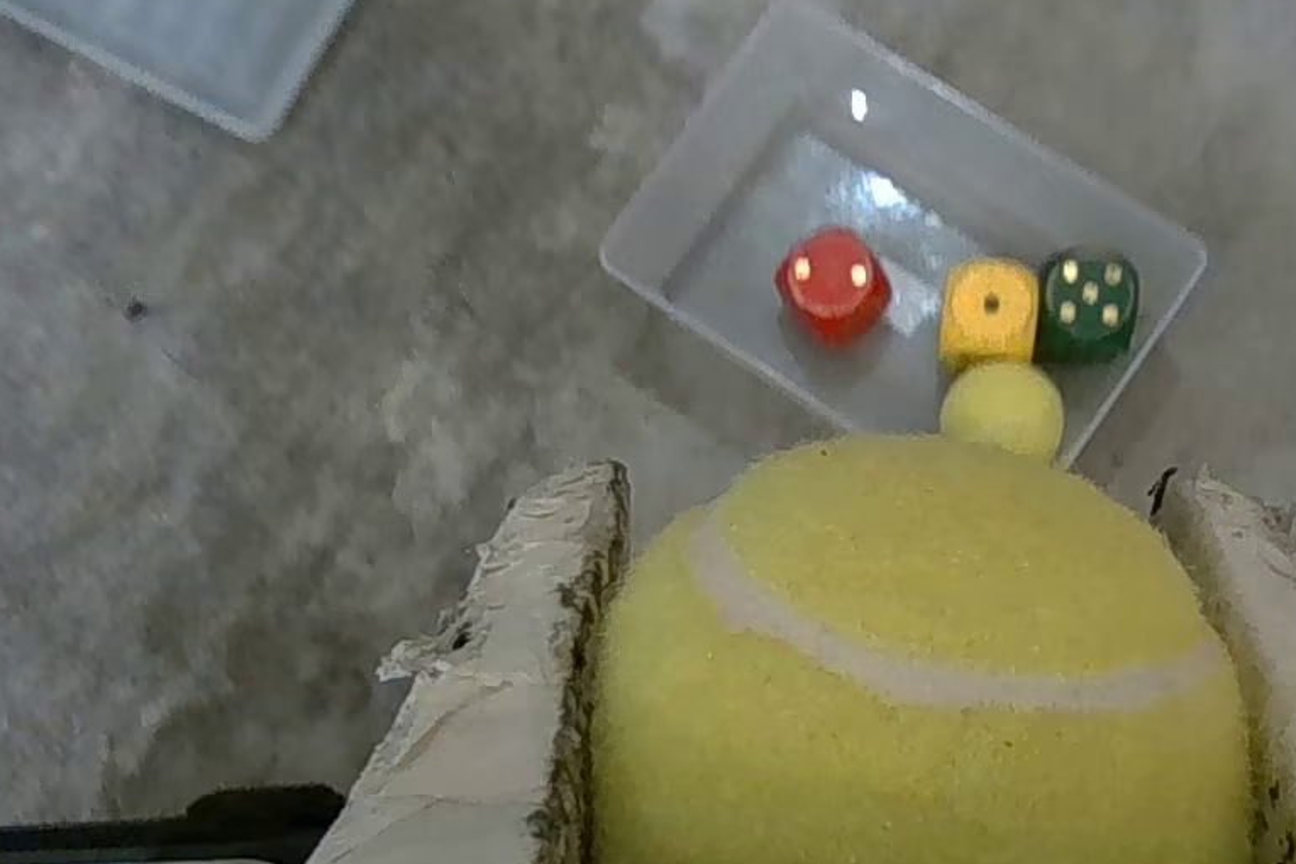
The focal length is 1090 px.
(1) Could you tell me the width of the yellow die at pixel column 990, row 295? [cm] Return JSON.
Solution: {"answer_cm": 5.0}
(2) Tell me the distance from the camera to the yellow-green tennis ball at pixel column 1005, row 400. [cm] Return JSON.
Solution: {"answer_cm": 55.9}
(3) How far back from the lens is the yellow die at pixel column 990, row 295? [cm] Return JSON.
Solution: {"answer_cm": 57.4}
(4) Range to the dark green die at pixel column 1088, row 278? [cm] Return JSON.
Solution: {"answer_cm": 56.9}
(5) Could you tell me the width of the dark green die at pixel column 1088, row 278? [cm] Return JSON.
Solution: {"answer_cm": 5.0}
